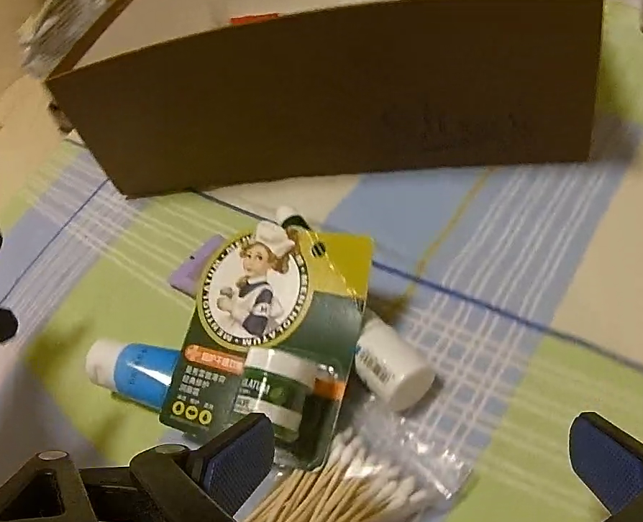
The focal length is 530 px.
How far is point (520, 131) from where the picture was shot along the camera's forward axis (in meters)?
0.285

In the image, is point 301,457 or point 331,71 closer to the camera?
point 301,457

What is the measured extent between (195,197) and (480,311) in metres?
0.211

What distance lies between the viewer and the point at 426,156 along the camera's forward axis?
313mm

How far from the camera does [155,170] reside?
35.3cm

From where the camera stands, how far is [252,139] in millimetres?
321

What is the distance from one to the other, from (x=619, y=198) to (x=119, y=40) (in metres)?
0.373

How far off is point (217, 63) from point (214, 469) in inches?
9.27

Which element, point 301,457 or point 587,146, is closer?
point 301,457

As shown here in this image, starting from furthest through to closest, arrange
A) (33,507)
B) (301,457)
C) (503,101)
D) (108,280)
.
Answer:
1. (108,280)
2. (503,101)
3. (301,457)
4. (33,507)

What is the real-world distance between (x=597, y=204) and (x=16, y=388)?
0.372m

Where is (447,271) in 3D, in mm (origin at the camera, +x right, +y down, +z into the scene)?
(65, 5, 272)

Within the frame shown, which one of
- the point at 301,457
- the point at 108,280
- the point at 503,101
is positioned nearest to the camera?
the point at 301,457

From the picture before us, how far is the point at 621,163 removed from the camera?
0.283m

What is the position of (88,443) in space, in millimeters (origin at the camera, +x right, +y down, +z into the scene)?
(-131, 98, 266)

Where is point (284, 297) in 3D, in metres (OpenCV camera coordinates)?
(-0.017, 0.017, 0.252)

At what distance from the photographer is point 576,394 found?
21.3cm

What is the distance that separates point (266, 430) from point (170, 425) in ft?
0.458

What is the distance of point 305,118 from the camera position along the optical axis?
302 mm

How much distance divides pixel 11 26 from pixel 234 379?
1718 mm

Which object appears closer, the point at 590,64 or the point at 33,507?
the point at 33,507

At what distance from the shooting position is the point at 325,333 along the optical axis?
23.9 centimetres

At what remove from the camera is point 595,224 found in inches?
10.36
